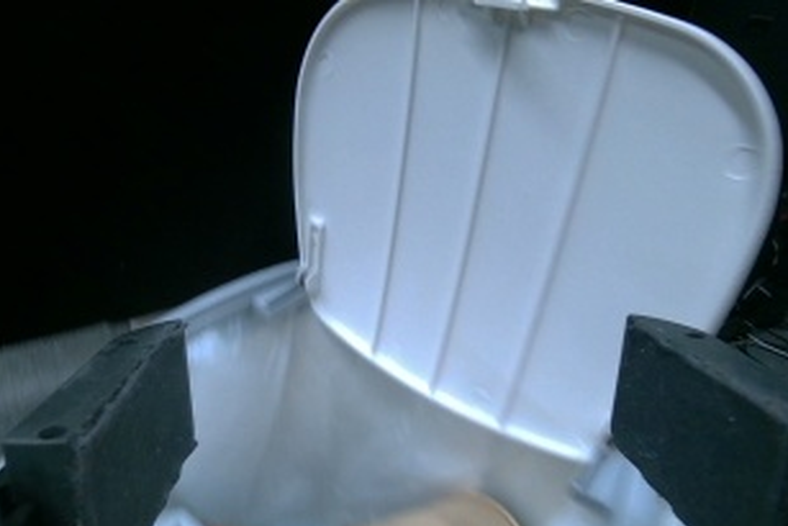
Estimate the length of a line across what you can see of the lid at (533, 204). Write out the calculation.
Physical span ≈ 16.8 cm
Edges: (296, 113), (740, 284)
Span in pixels = sqrt((740 - 296)^2 + (284 - 113)^2) = 476 px
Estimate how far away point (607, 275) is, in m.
0.17
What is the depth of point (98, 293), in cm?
138.5
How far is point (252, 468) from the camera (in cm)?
27.3
